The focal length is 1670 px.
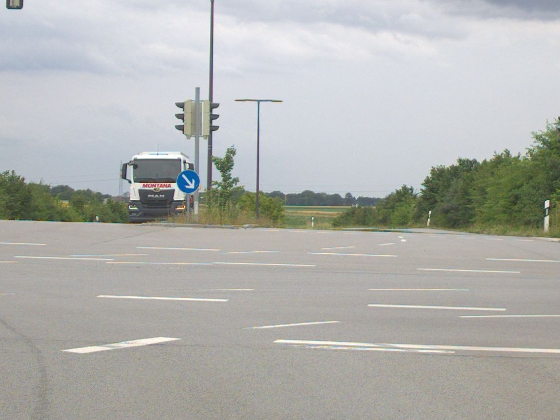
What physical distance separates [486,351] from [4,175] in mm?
63522

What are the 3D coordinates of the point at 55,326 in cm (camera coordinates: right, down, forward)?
(-202, 104, 1501)

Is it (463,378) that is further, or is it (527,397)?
(463,378)

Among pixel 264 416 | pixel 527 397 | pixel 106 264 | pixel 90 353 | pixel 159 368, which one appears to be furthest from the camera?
pixel 106 264

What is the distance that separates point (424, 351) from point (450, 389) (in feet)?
7.58

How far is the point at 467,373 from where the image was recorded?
12.6 meters

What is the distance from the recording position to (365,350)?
1375cm

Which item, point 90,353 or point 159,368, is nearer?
point 159,368

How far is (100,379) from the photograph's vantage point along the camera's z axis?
11705 mm

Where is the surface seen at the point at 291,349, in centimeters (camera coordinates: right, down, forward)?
(10, 114, 1379)

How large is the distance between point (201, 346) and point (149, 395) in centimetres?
289

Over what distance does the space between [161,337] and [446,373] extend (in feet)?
9.59

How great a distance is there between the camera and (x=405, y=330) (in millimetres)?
15599

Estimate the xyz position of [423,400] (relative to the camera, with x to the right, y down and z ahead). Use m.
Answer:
(0.96, 1.26, 11.14)

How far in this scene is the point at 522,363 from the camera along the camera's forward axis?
13342 mm

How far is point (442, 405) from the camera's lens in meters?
10.9

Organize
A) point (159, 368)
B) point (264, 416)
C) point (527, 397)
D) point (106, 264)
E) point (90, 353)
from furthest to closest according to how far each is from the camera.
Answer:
point (106, 264) > point (90, 353) > point (159, 368) > point (527, 397) > point (264, 416)

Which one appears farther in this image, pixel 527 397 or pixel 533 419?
pixel 527 397

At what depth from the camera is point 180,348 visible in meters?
13.7

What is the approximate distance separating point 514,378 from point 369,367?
1.11m

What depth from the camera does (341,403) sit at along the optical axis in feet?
35.8

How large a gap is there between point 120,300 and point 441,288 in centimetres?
451

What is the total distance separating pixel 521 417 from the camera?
1052 centimetres
